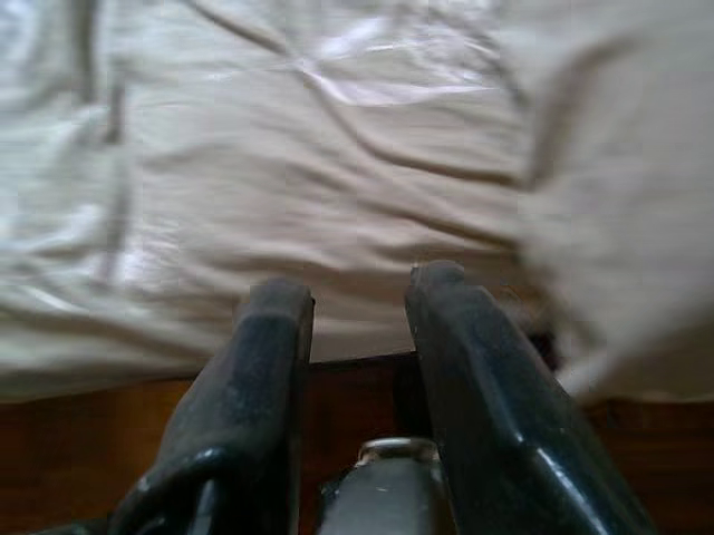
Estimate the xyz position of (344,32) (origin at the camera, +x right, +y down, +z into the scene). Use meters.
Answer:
(-0.005, -0.156, 0.299)

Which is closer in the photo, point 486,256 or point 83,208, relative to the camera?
point 486,256

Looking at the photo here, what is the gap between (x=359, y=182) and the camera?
288 mm

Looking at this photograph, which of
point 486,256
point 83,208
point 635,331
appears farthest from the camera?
point 83,208

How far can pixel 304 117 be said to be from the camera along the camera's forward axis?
0.978 ft

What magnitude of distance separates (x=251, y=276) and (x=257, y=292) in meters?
0.229

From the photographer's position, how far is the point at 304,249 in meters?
0.294

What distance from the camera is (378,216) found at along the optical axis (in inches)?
11.21

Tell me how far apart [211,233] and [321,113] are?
0.359 feet

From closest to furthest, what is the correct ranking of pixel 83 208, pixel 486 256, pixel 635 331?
pixel 635 331 < pixel 486 256 < pixel 83 208

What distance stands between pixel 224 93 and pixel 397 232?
156 mm

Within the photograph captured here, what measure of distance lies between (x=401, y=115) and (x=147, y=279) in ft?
0.674

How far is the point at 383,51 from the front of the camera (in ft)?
0.961

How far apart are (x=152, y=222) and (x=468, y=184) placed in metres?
0.213

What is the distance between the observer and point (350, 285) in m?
0.301

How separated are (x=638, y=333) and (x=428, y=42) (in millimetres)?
212

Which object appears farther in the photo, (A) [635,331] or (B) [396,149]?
(B) [396,149]

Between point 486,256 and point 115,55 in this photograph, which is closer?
point 486,256

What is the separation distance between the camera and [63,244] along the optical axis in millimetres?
321

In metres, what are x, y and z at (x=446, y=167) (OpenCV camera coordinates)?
(0.059, -0.060, 0.277)

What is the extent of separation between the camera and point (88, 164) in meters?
0.323

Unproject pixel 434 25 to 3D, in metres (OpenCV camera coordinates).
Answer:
(0.054, -0.156, 0.288)

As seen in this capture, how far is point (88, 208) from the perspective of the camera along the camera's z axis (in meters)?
0.319
